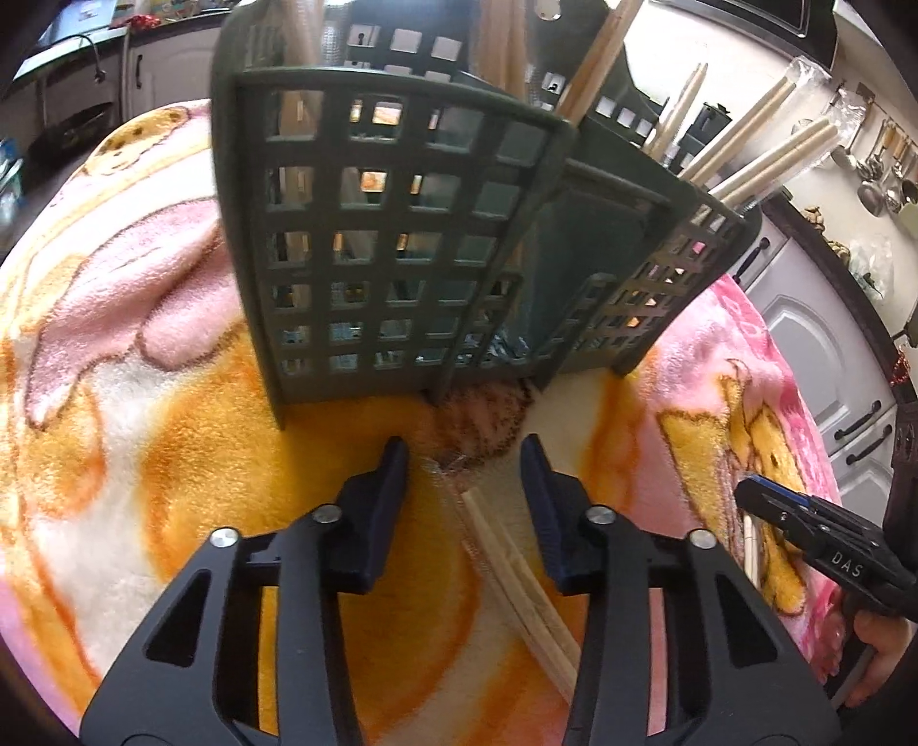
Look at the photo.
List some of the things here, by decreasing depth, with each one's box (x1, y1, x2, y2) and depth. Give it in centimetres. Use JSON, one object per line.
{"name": "wooden chopsticks", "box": [642, 63, 708, 162], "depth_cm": 11.5}
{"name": "wooden chopsticks", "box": [458, 488, 580, 702], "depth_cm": 8.8}
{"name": "green plastic utensil basket", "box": [212, 3, 757, 426], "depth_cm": 6.9}

